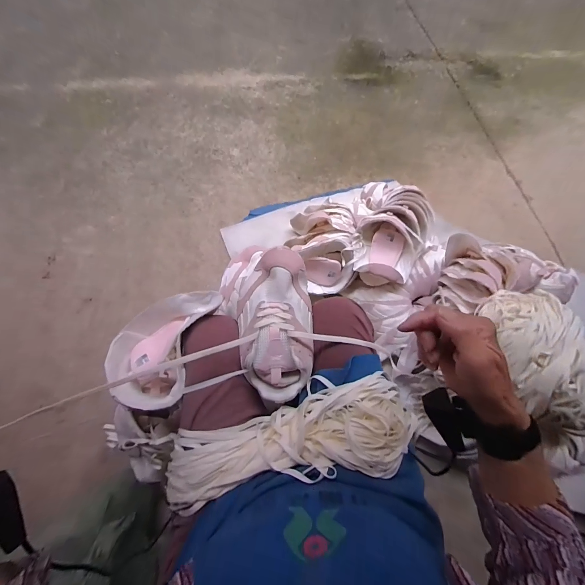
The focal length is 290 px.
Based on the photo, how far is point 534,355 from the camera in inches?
21.32

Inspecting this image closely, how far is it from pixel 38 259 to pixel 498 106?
7.240 ft

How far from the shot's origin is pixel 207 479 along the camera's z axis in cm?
40.0

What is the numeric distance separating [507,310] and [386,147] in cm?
104.0

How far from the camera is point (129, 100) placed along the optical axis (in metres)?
1.53

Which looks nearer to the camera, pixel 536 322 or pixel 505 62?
pixel 536 322

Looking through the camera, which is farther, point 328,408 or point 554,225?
point 554,225

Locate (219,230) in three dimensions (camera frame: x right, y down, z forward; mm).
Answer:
(-281, -238, 1097)

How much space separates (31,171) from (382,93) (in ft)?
5.69

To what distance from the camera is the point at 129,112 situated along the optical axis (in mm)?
1533

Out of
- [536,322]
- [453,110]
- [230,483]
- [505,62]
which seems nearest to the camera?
[230,483]

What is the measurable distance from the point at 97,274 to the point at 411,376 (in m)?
1.09

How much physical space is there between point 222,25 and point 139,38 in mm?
535

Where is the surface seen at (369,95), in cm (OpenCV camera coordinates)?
(41.2, -105.7, 153.7)

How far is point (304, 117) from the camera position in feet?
4.68

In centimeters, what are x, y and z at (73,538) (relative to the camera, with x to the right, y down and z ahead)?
(-44.2, 49.7, 57.8)

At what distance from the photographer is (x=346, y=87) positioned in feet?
5.13

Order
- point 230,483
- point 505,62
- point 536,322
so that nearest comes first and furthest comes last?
1. point 230,483
2. point 536,322
3. point 505,62

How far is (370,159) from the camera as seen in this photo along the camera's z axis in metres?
1.30

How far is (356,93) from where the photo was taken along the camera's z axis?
1.53m

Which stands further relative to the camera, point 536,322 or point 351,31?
point 351,31

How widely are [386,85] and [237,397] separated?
1851mm

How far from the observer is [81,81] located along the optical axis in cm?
146.2
